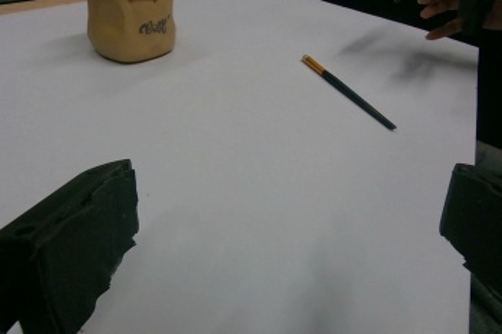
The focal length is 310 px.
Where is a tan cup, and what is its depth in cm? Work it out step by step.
Position in the image: (131, 23)
Endpoints: (88, 26), (174, 26)
Span in pixels = 174 - 88 = 86 px
Actual span ≈ 8.0 cm
Distance from the camera = focal length · actual span / span in pixels = 310 · 8.0 / 86 = 28.8 cm
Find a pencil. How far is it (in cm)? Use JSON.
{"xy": [327, 76], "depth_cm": 34.0}
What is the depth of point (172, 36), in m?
0.33
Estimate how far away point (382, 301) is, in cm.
15.4
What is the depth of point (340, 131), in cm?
26.8
